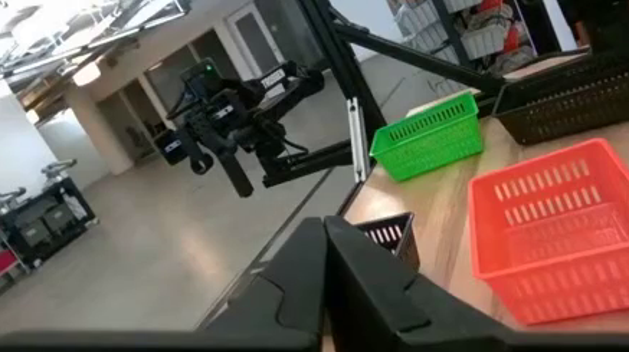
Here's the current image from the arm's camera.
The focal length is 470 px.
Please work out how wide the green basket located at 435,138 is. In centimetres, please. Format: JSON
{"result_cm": 13.3}
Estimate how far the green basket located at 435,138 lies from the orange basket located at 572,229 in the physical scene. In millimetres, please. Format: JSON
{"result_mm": 245}
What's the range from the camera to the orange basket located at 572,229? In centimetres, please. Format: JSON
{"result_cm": 37.5}
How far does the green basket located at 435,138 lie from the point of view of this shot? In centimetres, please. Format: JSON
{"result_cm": 60.3}
